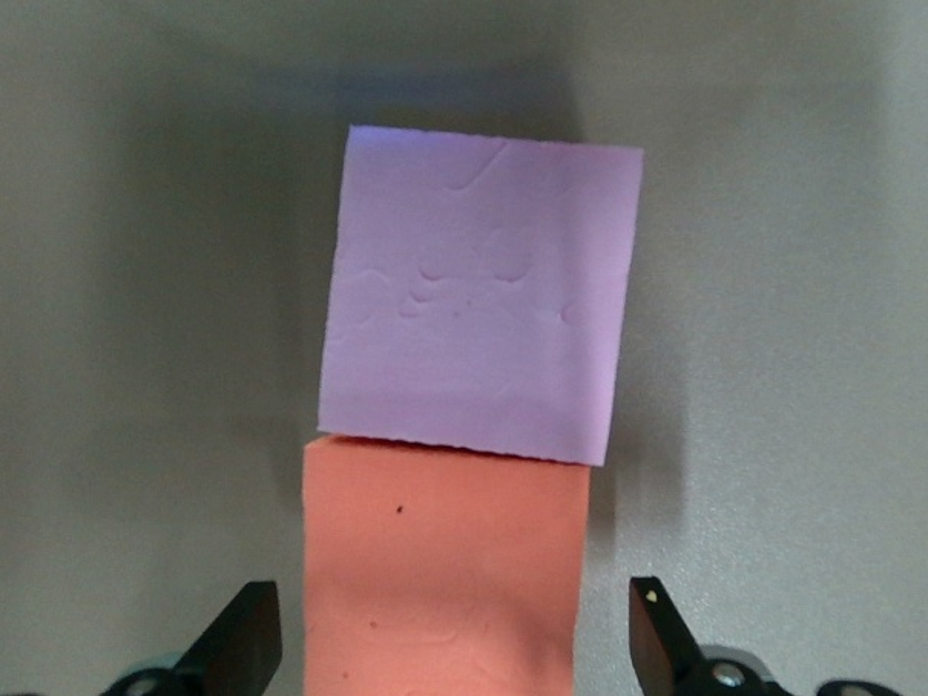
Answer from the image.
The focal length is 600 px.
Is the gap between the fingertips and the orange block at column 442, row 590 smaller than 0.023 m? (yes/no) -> no
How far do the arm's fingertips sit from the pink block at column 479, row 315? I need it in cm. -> 8.4 cm
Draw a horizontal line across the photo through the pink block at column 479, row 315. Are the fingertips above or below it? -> below
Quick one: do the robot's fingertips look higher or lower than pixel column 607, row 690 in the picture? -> higher
